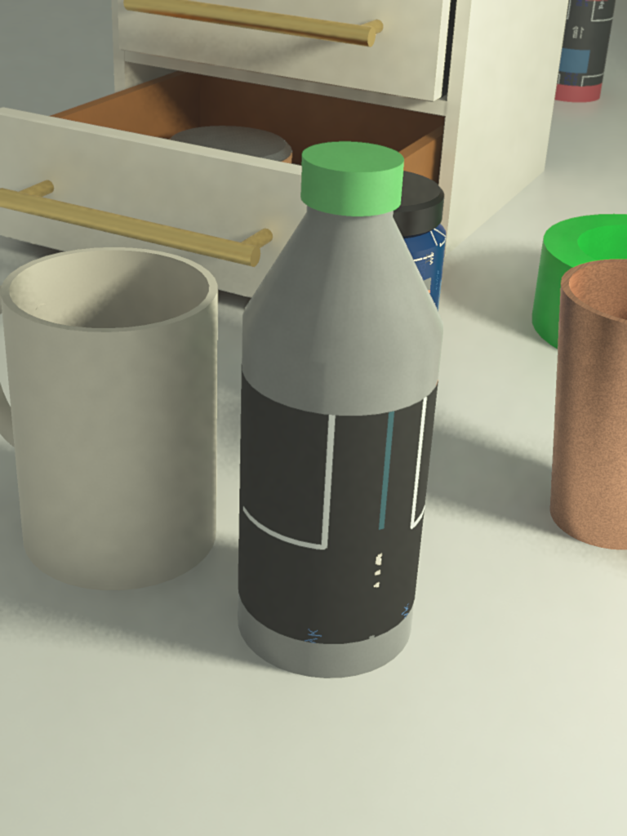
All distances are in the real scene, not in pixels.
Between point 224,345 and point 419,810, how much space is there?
0.322 meters

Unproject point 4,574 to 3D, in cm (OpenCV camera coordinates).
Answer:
(-11.6, 5.9, 44.8)

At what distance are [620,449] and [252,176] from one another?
0.267m

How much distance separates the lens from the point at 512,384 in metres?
0.603

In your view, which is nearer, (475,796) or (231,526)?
(475,796)

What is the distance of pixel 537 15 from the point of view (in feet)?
2.627

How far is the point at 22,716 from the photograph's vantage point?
1.259 ft

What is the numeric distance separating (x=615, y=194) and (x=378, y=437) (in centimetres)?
58.1

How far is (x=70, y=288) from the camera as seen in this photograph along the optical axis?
0.455 m

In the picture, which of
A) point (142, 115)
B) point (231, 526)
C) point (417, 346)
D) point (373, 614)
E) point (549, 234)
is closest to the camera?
point (417, 346)

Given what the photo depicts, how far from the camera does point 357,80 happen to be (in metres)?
0.717

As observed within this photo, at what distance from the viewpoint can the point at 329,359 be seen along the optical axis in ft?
1.139

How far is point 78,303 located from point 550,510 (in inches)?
8.34

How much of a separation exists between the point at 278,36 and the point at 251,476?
0.427m

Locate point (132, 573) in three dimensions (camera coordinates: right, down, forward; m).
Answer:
(-0.067, 0.058, 0.440)

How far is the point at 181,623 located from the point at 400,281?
0.509 ft

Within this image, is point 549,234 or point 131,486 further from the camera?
point 549,234

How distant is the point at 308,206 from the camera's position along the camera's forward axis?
0.348 meters

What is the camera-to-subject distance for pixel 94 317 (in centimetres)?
46.5

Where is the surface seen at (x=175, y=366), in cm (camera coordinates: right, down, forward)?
(-4.7, -1.8, 40.8)

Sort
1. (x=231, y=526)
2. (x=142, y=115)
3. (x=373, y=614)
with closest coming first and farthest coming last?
1. (x=373, y=614)
2. (x=231, y=526)
3. (x=142, y=115)

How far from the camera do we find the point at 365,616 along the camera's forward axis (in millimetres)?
396
